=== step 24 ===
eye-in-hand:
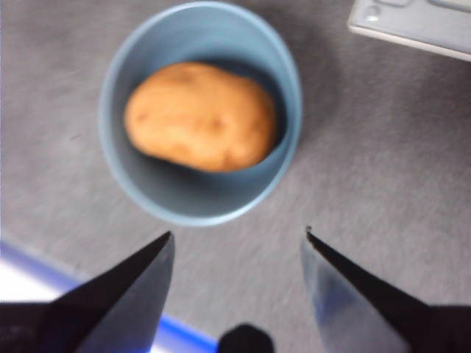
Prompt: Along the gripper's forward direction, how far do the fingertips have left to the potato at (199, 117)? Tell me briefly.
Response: 6.0 centimeters more.

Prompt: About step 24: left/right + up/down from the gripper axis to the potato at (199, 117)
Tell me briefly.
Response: About 2.2 centimeters to the left and 3.8 centimeters up.

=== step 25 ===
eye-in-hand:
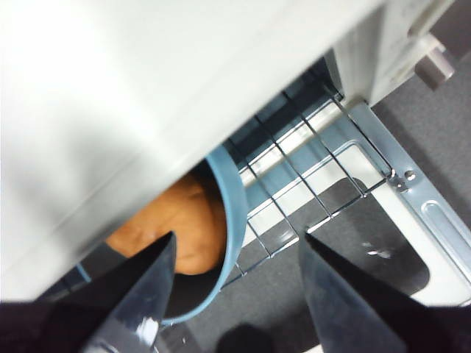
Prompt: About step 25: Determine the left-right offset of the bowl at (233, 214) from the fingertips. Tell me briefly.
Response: Just about 0.3 centimeters to the left.

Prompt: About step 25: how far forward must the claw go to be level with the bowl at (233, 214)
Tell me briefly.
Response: 2.0 centimeters or so.

